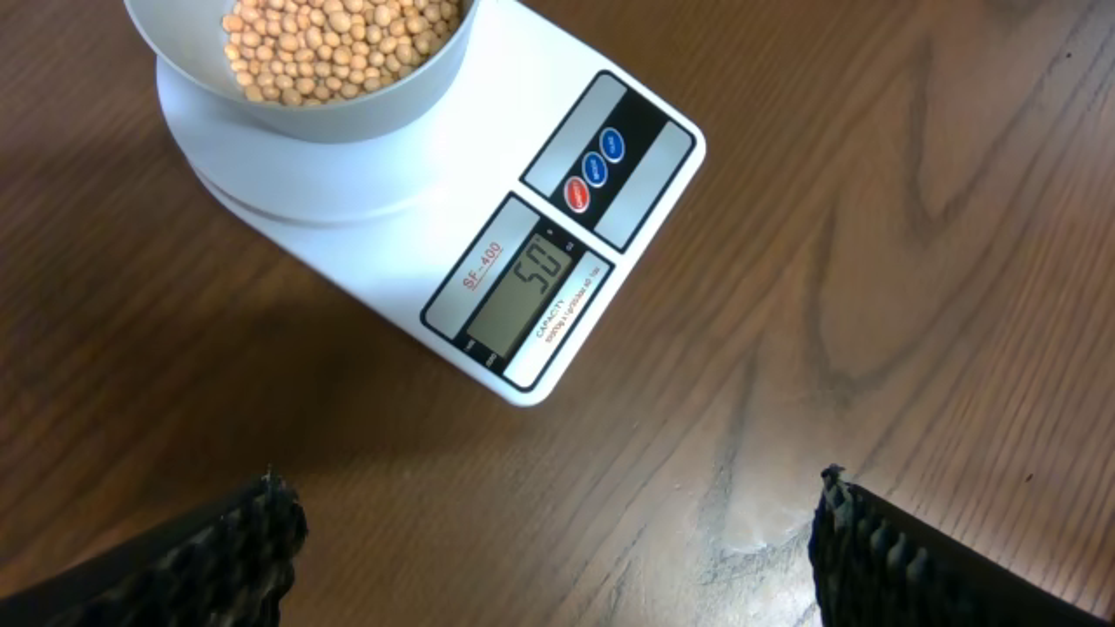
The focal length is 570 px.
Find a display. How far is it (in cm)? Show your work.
Position in the image: (532, 279)
Endpoints: (487, 345), (555, 246)
Apparent size = √((555 - 487)² + (345 - 246)²) = 120 px
True size ≈ 5.1 cm
Depth = focal length · true size / apparent size = 570 · 5.1 / 120 = 24.2 cm
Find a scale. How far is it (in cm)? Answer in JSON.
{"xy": [478, 218], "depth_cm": 23.6}
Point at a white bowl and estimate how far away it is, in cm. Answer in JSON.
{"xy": [183, 33], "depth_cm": 18.9}
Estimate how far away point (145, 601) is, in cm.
6.5
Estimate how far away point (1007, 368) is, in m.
0.267
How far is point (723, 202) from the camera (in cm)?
27.0
